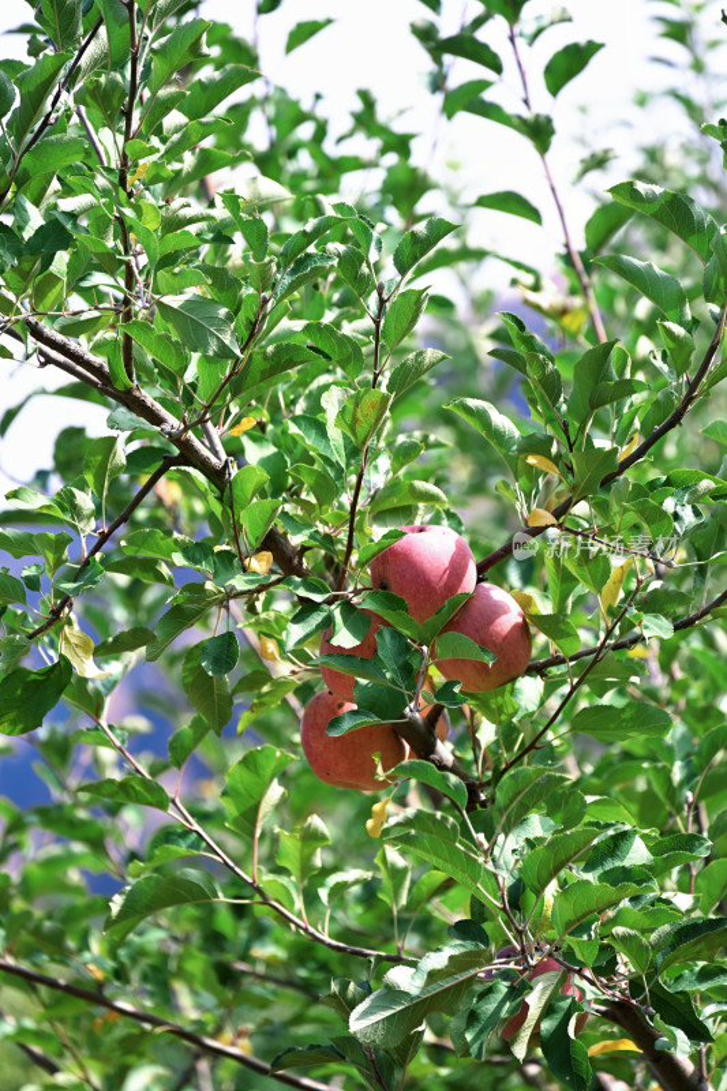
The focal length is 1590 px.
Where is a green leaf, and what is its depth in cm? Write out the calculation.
Pixel: (415, 1001)
Edges: (355, 1034), (486, 953)
Size in the image = √((486 − 355)² + (1034 − 953)²) = 154 px
Actual size ≈ 9.3 cm
Depth = focal length × actual size / size in the image = 1590 × 9.3 / 154 = 96.0 cm
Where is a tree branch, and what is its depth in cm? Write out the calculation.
Pixel: (157, 420)
Edges: (26, 317), (307, 568)
Size in the image = √((307 − 26)² + (568 − 317)²) = 377 px
Actual size ≈ 25.0 cm
Depth = focal length × actual size / size in the image = 1590 × 25.0 / 377 = 105.4 cm
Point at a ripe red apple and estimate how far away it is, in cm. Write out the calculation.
Pixel: (494, 636)
Edges: (478, 692), (501, 588)
Size in the image = √((501 − 478)² + (692 − 588)²) = 107 px
Actual size ≈ 7.0 cm
Depth = focal length × actual size / size in the image = 1590 × 7.0 / 107 = 104.0 cm
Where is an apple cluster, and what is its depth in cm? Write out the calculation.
Pixel: (423, 596)
Edges: (322, 779), (475, 566)
Size in the image = √((475 − 322)² + (779 − 566)²) = 262 px
Actual size ≈ 17.3 cm
Depth = focal length × actual size / size in the image = 1590 × 17.3 / 262 = 105.0 cm
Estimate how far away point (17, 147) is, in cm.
100.4
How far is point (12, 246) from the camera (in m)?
0.989
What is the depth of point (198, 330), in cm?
98.0
